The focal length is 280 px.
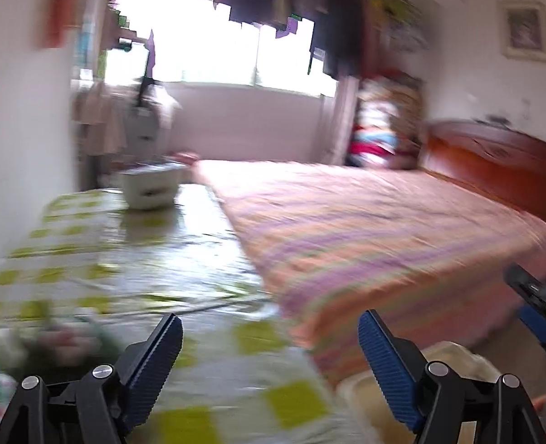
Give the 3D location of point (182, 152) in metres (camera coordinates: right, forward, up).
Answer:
(-0.860, 2.513, 0.670)

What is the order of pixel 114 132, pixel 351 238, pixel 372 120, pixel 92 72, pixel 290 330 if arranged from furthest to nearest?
1. pixel 372 120
2. pixel 114 132
3. pixel 92 72
4. pixel 351 238
5. pixel 290 330

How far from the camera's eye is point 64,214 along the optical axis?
647 millimetres

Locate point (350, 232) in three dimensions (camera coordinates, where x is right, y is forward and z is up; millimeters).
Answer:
(190, 666, -24)

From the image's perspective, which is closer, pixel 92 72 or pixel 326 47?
pixel 92 72

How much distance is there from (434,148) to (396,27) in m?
1.256

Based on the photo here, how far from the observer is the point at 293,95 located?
2721 millimetres

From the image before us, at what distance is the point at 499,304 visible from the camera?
717mm

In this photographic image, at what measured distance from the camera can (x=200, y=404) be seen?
223mm

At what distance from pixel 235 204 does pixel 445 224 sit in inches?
28.95

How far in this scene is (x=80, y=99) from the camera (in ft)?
4.066

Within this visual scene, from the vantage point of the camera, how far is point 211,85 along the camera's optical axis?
2.399 meters

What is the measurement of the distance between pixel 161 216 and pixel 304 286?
434 millimetres

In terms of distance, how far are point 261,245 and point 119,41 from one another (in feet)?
5.664

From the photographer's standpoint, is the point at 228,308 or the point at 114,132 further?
the point at 114,132

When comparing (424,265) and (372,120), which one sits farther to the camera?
(372,120)

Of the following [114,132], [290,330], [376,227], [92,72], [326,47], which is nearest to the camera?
[290,330]

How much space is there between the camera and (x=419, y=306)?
47.9cm

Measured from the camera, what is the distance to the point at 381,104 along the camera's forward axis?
2.372m

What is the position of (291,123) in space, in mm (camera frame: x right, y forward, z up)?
(199, 2815, 1044)

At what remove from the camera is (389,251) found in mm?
582

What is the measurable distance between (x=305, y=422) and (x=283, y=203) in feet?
2.287

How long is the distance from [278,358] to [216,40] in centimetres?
279.1
